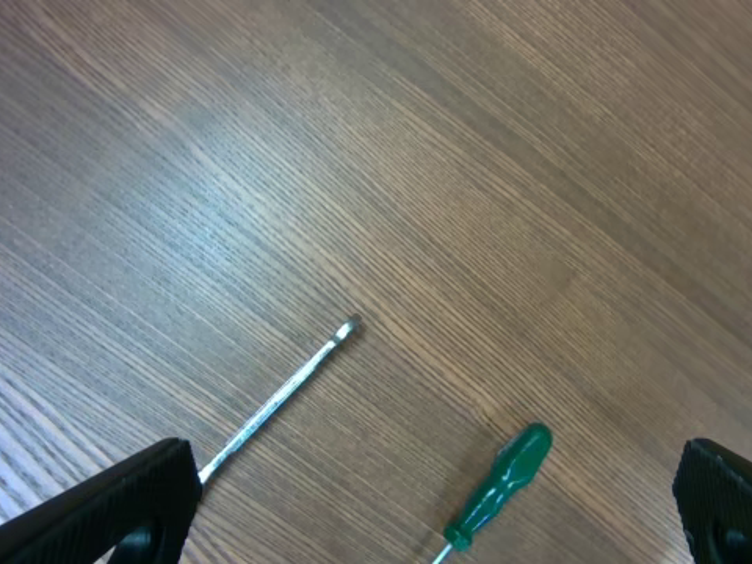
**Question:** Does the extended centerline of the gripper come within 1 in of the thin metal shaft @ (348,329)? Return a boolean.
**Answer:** false

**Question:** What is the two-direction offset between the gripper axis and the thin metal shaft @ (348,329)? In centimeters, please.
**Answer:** To center the thin metal shaft @ (348,329) on the tool axis, the gripper moves 4.7 cm left and 6.3 cm down.

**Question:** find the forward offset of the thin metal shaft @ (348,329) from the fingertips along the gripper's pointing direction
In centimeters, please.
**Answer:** 15.1 cm from the fingertips.

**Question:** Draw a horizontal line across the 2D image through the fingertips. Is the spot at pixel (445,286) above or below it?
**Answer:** In the 2D image, the spot at pixel (445,286) is above the fingertips.

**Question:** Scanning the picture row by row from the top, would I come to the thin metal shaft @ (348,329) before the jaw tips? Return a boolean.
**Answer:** True.

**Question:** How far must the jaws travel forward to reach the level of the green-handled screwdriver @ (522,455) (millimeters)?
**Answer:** Approximately 120 mm.

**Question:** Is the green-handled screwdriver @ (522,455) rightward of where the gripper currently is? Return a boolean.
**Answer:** true

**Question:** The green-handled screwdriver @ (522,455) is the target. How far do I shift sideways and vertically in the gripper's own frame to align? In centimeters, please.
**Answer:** The gripper should go 4.1 cm right and 11.7 cm down.

